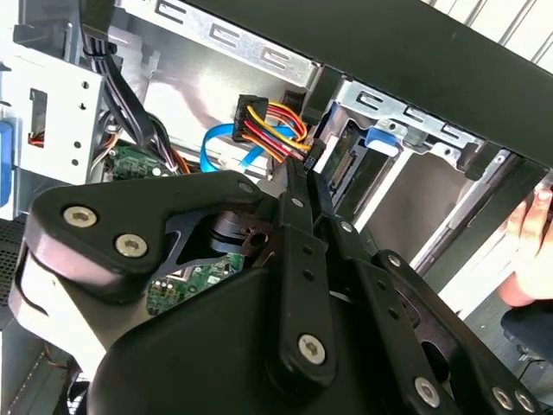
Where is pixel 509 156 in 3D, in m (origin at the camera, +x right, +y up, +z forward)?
(0.120, 0.025, 0.173)

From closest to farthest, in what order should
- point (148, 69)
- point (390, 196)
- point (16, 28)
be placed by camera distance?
1. point (16, 28)
2. point (148, 69)
3. point (390, 196)

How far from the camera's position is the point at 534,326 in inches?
22.69

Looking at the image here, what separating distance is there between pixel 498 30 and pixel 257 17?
0.909ft

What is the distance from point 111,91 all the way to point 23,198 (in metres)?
0.078

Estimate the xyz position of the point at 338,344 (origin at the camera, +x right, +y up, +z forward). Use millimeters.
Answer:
(15, -33, 80)

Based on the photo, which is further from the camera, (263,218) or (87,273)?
(263,218)

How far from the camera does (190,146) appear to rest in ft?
1.103

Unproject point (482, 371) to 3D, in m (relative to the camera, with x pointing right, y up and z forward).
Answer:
(0.053, -0.043, 0.087)

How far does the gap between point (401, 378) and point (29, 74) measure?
17.9 centimetres

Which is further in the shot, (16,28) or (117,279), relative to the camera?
(16,28)

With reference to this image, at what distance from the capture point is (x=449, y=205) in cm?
21.5

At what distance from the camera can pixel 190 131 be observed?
0.332 meters

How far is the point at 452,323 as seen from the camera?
102mm

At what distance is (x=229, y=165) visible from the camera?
0.291 meters

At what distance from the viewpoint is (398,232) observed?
0.271 metres

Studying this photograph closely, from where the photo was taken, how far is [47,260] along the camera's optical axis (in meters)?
0.070

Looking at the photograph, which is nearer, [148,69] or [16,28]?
[16,28]

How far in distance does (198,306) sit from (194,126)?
0.919 ft

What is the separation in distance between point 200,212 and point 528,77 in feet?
0.497

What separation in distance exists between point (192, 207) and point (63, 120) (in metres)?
0.105

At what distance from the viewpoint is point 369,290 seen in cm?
9.3

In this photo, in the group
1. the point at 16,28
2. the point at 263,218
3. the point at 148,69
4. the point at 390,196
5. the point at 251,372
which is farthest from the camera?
the point at 390,196
